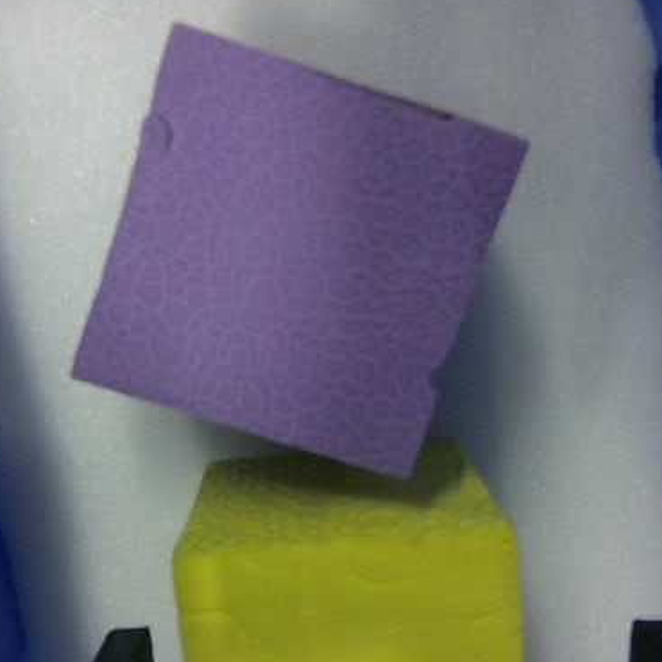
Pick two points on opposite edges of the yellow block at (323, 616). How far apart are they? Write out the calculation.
Physical size ≈ 6.2 cm
Opposite edges: (179, 621), (520, 610)
Apparent size = √((520 − 179)² + (621 − 610)²) = 341 px
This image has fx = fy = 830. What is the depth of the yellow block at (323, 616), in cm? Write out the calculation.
Depth = focal length × physical size ÷ apparent size = 830 × 6.2 ÷ 341 = 15.1 cm
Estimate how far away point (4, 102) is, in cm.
19.3
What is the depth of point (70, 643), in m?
0.214
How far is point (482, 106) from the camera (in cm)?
19.1
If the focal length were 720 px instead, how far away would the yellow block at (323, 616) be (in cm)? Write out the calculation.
Depth = focal length × physical size ÷ apparent size = 720 × 6.2 ÷ 341 = 13.1 cm
